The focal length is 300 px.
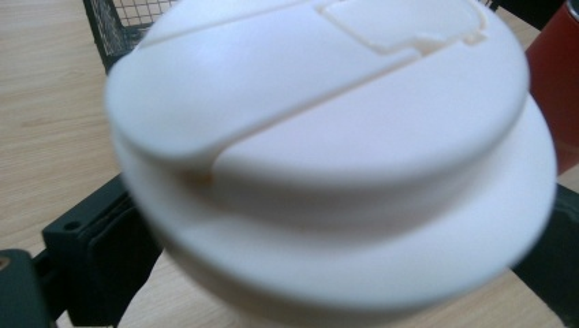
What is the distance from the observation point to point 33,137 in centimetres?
24.7

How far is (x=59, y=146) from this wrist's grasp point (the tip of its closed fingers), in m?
0.240

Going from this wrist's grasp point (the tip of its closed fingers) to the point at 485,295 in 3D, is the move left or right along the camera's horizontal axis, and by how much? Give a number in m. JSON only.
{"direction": "right", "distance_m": 0.124}

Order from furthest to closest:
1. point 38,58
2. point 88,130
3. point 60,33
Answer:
point 60,33 → point 38,58 → point 88,130

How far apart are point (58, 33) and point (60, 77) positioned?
0.081 meters

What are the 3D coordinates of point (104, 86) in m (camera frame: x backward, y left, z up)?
(-0.290, 0.183, 0.076)

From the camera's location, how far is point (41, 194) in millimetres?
218

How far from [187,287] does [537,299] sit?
23.7cm

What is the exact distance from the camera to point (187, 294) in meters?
0.187

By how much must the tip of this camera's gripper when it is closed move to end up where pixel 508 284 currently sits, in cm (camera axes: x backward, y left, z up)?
(-9.5, -14.4, -8.3)

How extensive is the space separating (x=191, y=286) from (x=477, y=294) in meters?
0.192

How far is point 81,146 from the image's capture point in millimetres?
245

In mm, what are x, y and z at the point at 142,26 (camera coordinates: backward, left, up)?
(-351, 175, 164)

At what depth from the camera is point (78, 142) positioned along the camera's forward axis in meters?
0.247

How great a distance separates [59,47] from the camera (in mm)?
319

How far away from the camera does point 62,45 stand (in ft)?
1.055

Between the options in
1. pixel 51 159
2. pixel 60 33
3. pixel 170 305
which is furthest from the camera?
pixel 60 33

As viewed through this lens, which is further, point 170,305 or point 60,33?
point 60,33

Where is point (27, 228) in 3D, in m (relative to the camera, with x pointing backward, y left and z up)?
(-0.202, 0.180, -0.044)

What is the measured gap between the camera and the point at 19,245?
19.6cm

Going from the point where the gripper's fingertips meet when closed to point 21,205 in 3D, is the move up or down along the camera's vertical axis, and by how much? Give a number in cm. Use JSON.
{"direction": "down", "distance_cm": 2.8}

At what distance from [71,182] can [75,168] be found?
13 millimetres

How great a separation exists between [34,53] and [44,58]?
12mm

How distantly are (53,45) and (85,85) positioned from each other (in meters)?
0.083

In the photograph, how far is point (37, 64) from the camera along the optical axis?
300 mm

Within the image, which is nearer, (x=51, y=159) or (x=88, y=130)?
(x=51, y=159)

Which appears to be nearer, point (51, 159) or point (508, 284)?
point (508, 284)
